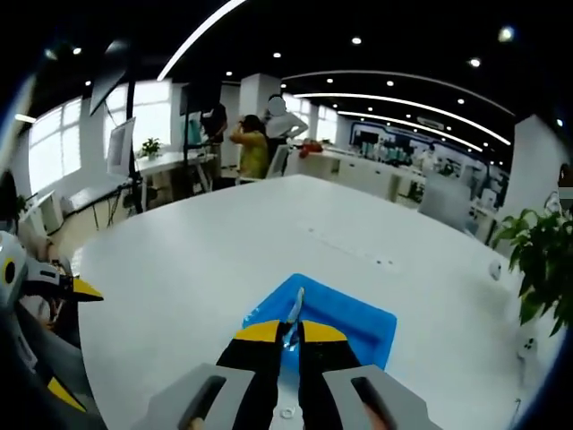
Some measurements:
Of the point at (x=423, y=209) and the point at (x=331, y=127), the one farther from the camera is the point at (x=331, y=127).
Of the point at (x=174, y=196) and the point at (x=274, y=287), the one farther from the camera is the point at (x=174, y=196).
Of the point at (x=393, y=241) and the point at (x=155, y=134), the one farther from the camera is the point at (x=155, y=134).
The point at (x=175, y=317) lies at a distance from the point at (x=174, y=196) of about 253.1 centimeters.
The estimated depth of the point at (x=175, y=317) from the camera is 22.8 centimeters.
